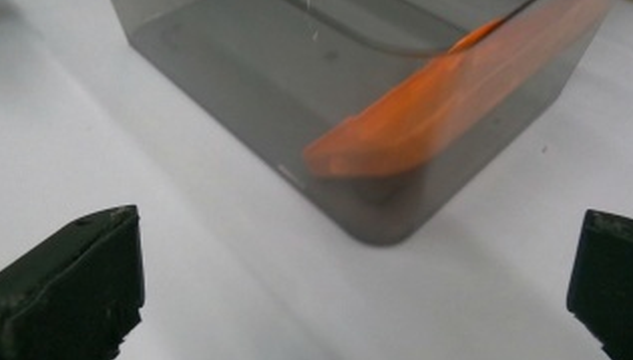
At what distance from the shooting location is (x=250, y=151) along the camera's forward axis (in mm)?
222

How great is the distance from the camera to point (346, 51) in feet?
0.414

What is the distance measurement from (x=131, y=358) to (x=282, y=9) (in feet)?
0.443

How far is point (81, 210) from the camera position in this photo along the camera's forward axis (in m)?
0.201

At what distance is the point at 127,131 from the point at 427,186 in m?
0.159

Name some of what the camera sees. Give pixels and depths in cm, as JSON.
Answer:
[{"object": "box", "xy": [338, 67], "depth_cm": 13.3}]

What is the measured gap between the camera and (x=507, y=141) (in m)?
0.217

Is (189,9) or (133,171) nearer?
(189,9)

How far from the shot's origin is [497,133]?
0.631ft

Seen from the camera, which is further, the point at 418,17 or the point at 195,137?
the point at 418,17

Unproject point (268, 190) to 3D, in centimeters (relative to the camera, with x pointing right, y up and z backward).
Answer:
(-2.3, -0.5, -20.7)

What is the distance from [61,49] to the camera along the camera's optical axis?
278mm

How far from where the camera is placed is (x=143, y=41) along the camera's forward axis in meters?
0.253

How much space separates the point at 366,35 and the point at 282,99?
135mm

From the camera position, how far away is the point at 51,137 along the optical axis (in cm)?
23.0

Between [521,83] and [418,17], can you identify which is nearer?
[521,83]

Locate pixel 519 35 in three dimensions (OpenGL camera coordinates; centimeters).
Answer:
(6.3, 4.5, -13.6)
